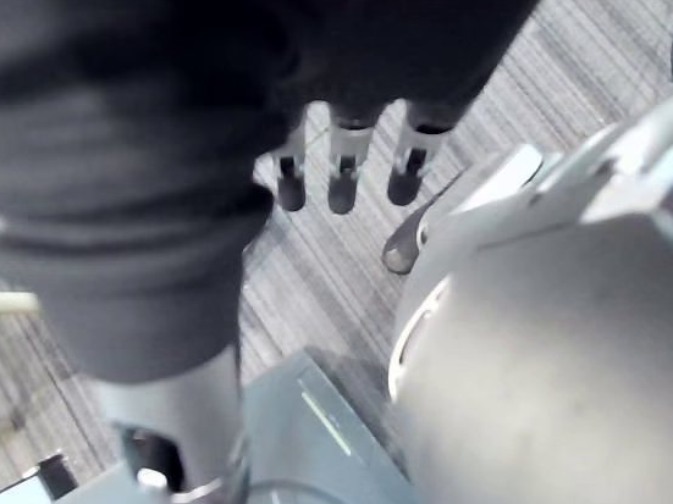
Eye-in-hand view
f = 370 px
Q1. Looking at this photo, would you say pixel (518, 341) is nearer to the camera than pixel (313, 232)? (Y/N)
A1. Y.

Q2. How far is pixel (386, 254) from where the picture was taken? A rough figure will do.
A2. 0.56 m.

Q3. Find the distance between pixel (221, 393) and the camera. A rough figure will do.
A3. 0.07 m.

Q4. In this picture, how far from the camera is pixel (71, 458)? A rough figure will do.
A4. 0.67 m.

Q5. Is pixel (535, 215) further away from the camera than pixel (660, 480)? (Y/N)
A5. Y.

Q6. Based on this photo, what's the distance between pixel (535, 215) and pixel (221, 393)? A rough figure will do.
A6. 0.11 m.

